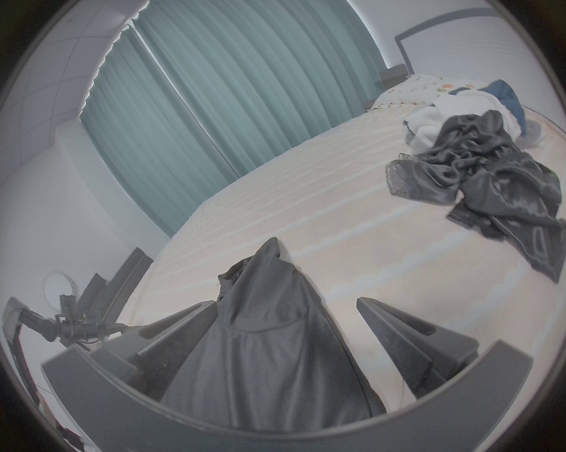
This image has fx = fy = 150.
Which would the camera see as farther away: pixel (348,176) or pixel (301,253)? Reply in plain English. That's pixel (348,176).
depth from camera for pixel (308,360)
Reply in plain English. It's about 0.113 m away.
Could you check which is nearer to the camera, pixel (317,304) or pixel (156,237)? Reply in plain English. Pixel (317,304) is closest.
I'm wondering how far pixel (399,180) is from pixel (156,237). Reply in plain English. I'd say 2.757 m.
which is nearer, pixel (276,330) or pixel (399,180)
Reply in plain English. Pixel (276,330), by the look of it.
